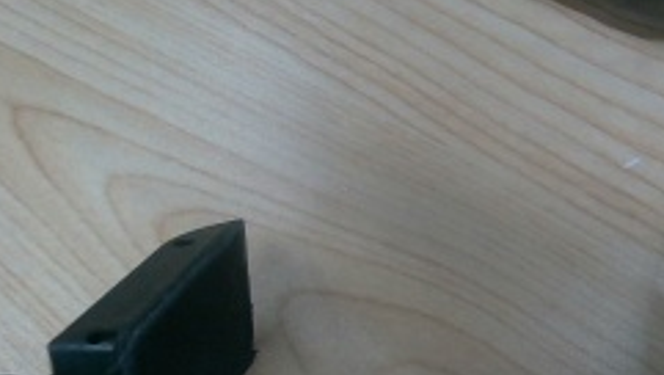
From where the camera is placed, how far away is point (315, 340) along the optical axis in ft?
0.335

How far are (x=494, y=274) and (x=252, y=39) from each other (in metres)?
0.078

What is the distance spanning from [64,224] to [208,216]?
0.027 metres

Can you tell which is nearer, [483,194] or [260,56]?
[483,194]

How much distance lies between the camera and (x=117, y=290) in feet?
0.241

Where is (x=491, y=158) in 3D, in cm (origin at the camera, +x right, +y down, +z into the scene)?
(3.2, -0.6, 11.7)

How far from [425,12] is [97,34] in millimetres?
76

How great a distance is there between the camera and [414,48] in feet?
0.444

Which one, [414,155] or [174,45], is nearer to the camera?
[414,155]

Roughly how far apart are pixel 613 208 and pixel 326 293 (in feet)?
0.184

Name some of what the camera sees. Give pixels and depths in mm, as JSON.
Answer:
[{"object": "tabletop", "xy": [458, 150], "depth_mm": 119}]

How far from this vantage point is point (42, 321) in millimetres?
111

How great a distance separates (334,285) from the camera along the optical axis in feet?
0.352

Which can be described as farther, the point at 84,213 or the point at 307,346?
the point at 84,213

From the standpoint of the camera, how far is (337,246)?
0.365 feet

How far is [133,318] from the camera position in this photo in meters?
0.066

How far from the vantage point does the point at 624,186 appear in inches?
4.32

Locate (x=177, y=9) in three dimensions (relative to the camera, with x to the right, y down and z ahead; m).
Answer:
(-0.035, -0.042, 0.151)
